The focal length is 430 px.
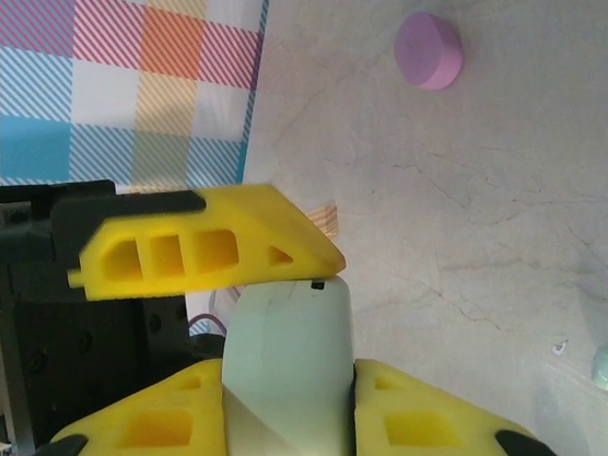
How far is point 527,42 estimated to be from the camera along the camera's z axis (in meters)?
0.266

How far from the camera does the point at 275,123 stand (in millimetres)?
577

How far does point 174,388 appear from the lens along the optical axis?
0.253ft

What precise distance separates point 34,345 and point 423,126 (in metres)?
0.303

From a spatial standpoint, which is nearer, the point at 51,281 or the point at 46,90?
the point at 51,281

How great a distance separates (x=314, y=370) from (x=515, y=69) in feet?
0.870

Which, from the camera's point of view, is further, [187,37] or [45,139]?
[187,37]

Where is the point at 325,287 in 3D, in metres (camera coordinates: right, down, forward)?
(0.005, 0.013, 0.096)

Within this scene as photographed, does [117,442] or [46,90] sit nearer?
[117,442]

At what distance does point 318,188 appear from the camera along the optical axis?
47.6cm

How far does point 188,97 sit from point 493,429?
66.9 centimetres

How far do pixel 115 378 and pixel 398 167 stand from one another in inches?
11.25

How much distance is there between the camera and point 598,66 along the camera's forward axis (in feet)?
0.761

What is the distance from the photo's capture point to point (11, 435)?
0.117 meters

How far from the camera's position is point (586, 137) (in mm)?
236

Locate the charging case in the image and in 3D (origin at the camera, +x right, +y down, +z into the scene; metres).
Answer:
(288, 365), at (-0.003, 0.025, 0.079)

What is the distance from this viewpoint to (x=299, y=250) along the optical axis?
0.100 meters

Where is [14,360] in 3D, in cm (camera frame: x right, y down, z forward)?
(-7.8, 3.6, 11.1)
